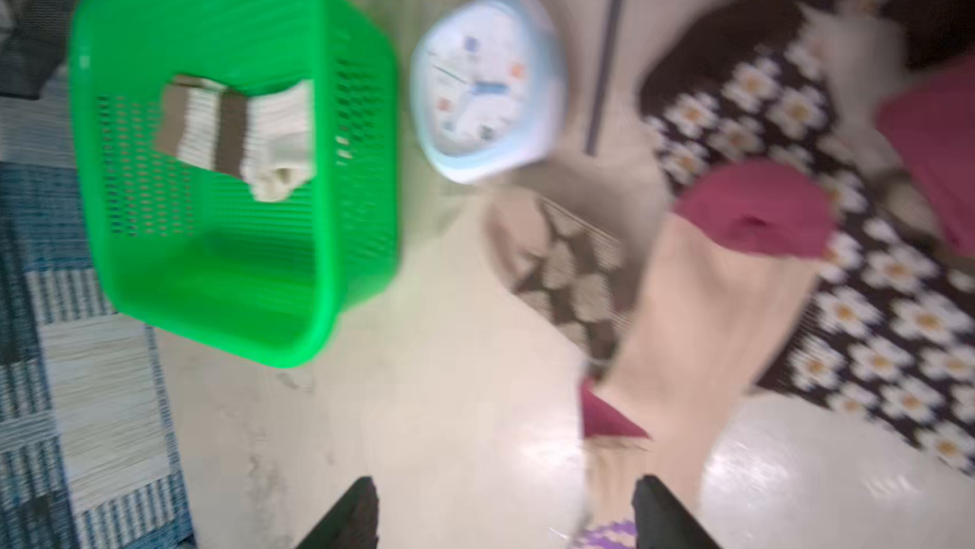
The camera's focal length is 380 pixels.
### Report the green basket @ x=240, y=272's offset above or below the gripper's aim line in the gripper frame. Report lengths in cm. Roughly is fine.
down 9

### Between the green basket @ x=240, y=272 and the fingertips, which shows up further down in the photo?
the fingertips

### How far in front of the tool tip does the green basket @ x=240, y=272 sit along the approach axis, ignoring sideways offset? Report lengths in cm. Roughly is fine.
32

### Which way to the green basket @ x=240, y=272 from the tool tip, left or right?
left

